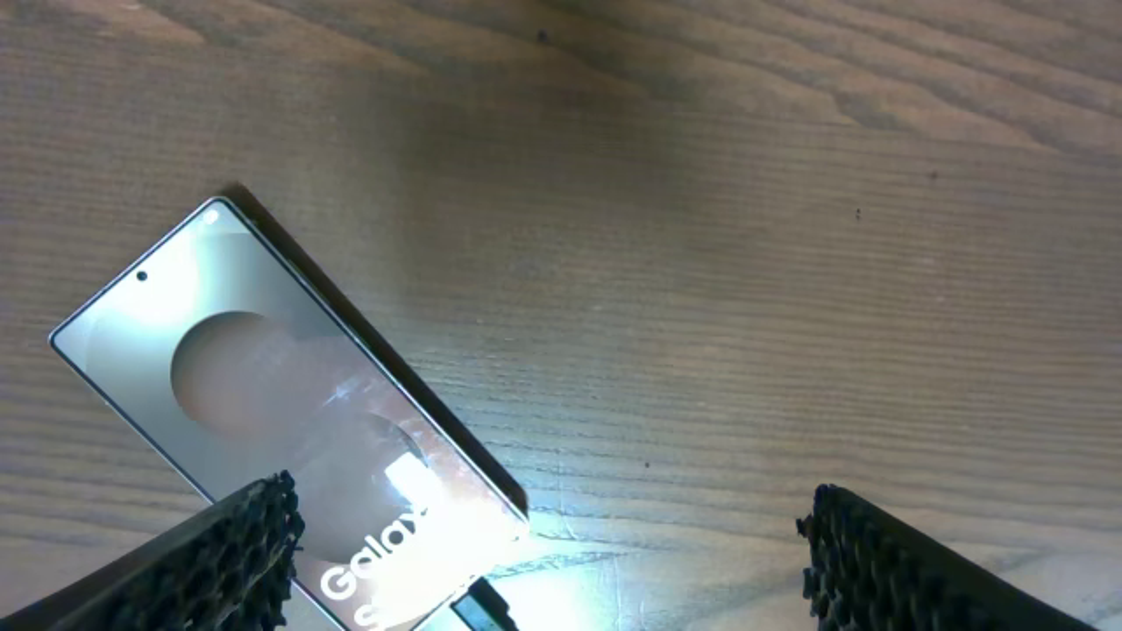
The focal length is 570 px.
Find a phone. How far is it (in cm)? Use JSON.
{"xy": [223, 347], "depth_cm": 19.7}
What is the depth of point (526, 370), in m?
0.221
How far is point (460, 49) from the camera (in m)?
0.212
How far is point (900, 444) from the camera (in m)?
0.246
